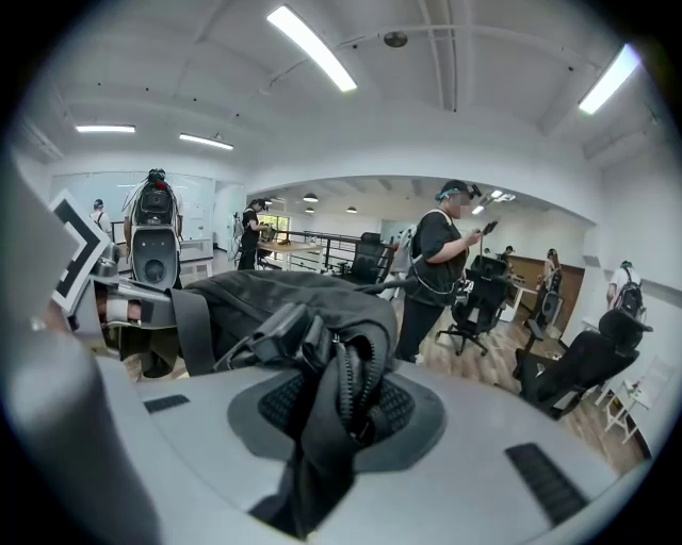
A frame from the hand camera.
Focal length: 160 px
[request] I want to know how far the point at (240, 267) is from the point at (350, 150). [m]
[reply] 3.04 meters.
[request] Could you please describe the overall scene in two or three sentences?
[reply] This is a fisheye view of a bright indoor workspace with white walls, ceiling lights and a wooden floor. Several people are standing around the room, some wearing gear on their backs, and there are black office chairs nearby. A pale grey surface with black fabric and straps fills the foreground.
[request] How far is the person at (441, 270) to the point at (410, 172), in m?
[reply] 2.11 meters.
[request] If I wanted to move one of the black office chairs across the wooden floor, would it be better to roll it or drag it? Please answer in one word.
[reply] Roll
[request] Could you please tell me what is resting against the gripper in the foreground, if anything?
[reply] A black fabric item with a zipper
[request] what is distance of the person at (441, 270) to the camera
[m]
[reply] 0.93 meters.
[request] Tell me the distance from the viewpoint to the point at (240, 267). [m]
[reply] 2.67 meters.
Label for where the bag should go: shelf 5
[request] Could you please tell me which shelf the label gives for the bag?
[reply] Shelf 5
